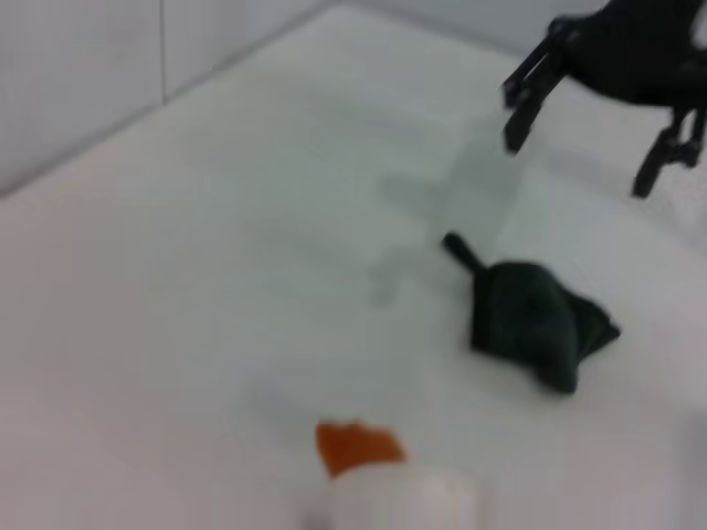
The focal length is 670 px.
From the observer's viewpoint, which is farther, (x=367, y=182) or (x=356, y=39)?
(x=356, y=39)

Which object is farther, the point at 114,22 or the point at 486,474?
the point at 114,22

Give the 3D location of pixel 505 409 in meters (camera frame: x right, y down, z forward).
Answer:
(0.101, 0.090, 0.429)

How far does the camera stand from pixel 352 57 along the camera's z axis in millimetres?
783

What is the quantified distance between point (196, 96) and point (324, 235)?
0.752 feet

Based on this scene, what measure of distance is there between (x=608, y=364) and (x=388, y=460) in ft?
0.61

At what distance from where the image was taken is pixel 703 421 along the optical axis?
0.45 meters

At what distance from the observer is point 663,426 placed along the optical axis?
1.447ft

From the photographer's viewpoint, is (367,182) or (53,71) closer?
(53,71)

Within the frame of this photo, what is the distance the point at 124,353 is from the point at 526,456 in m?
0.25

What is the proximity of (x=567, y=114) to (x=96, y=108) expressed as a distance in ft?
1.65

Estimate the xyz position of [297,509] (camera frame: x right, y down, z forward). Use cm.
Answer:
(-2.6, 12.7, 35.5)

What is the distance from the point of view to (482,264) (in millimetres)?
529

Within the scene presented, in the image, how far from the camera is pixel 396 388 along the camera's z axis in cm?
42.7

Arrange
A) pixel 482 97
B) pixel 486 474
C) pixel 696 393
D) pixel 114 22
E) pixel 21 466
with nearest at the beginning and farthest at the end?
pixel 21 466
pixel 486 474
pixel 696 393
pixel 114 22
pixel 482 97

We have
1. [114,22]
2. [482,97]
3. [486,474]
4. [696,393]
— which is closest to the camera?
[486,474]

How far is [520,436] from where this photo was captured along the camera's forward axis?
0.42 m

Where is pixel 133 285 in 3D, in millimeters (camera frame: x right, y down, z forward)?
(-143, 12, 454)

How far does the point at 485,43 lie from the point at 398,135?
0.30 meters

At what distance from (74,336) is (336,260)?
0.19 meters

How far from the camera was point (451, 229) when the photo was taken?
0.56 metres

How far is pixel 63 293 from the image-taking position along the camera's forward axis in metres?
0.44

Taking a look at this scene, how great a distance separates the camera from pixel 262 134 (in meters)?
0.63
